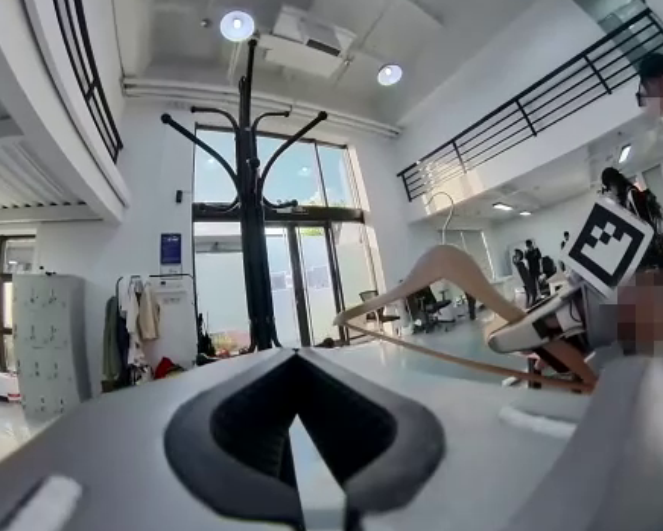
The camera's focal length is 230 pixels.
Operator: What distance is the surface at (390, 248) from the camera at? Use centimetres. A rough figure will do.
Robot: From where the picture was taken, the surface at (390, 248) is about 467 centimetres away.
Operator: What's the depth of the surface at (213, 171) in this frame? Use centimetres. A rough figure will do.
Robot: The range from the camera to the surface at (213, 171) is 332 centimetres.
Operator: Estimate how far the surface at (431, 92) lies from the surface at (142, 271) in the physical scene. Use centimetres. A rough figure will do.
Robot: The estimated distance from the surface at (431, 92) to the surface at (142, 271) is 615 centimetres.
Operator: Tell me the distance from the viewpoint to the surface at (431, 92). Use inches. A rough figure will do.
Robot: From the lens, the surface at (431, 92) is about 155 inches away.
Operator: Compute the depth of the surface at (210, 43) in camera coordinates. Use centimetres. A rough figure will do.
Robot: The surface at (210, 43) has a depth from the camera of 256 centimetres.
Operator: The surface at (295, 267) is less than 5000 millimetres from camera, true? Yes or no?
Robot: yes
